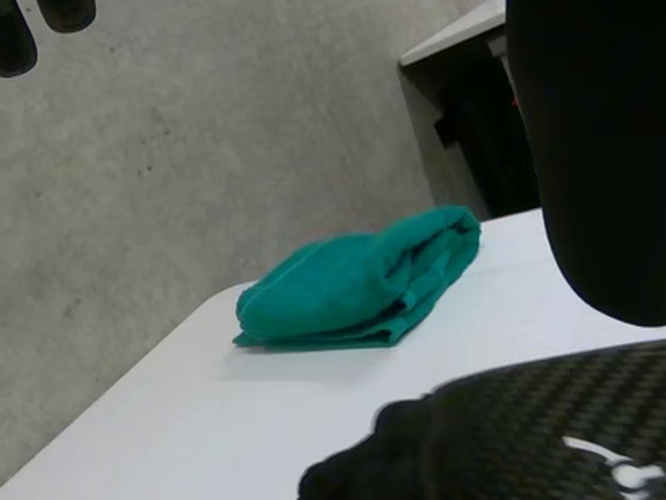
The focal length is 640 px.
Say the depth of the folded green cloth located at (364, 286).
Roughly 21.6 inches.

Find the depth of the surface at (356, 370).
Roughly 21.2 inches.

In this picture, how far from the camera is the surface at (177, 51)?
Roughly 39.0 inches.

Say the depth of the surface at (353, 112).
Roughly 56.3 inches.

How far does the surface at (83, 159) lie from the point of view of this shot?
Roughly 31.5 inches.

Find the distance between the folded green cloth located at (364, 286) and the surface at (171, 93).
Roughly 22.2 inches.

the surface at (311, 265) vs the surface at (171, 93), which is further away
The surface at (171, 93).

